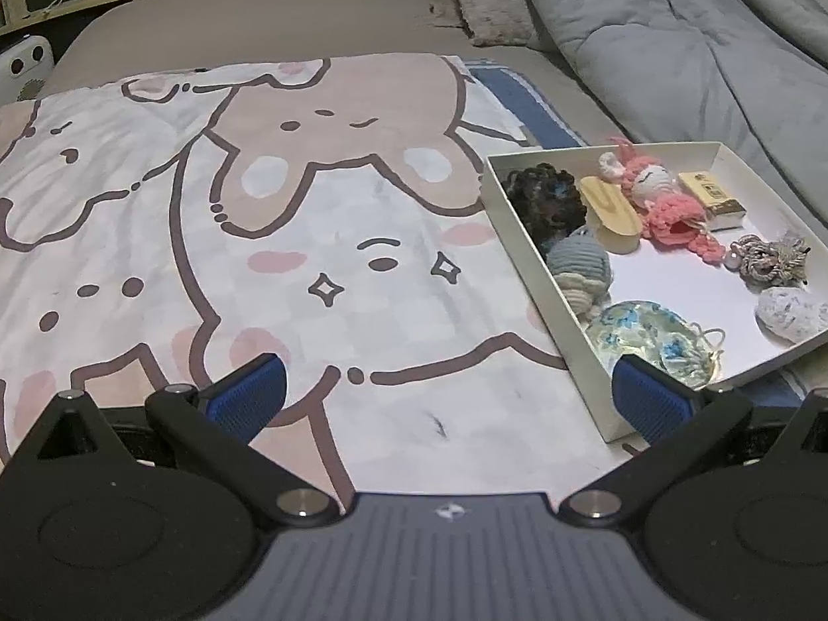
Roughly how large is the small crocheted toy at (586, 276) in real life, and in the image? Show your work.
Physical size ≈ 5.8 cm
Edges: (565, 238), (601, 303)
Size in the image = √((601 − 565)² + (303 − 238)²) = 74 px
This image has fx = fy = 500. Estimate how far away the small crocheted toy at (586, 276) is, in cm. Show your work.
Distance from the camera = focal length × physical size ÷ size in the image = 500 × 5.8 ÷ 74 = 39.2 cm
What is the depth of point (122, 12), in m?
0.81
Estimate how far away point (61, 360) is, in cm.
27.5
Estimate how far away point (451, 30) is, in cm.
87.5
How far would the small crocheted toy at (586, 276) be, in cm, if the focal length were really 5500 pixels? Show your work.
Distance from the camera = focal length × physical size ÷ size in the image = 5500 × 5.8 ÷ 74 = 431.1 cm
